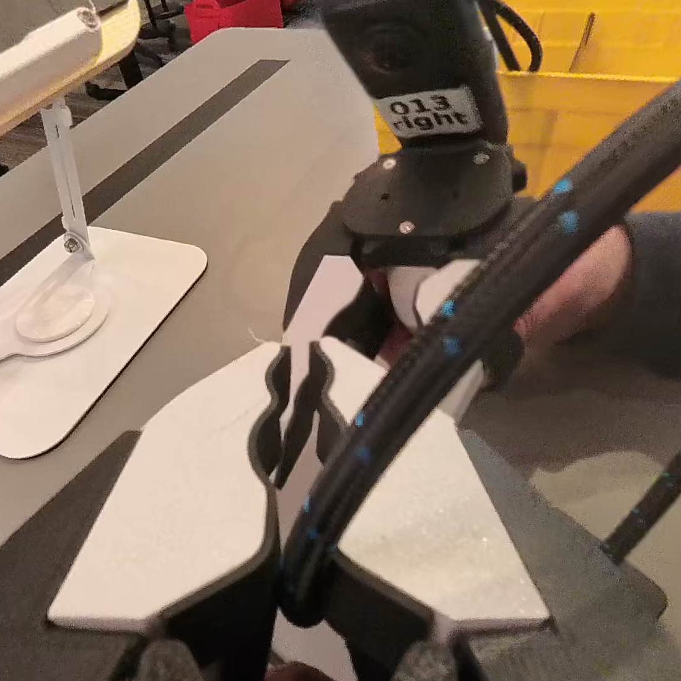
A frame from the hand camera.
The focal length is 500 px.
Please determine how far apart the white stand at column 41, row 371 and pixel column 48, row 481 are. About 0.096 m
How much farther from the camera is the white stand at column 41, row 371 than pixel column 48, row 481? About 0.060 m
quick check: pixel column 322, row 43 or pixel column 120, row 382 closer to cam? Pixel column 120, row 382
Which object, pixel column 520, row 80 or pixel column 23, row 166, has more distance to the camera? Pixel column 23, row 166
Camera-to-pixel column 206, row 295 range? About 0.398 m
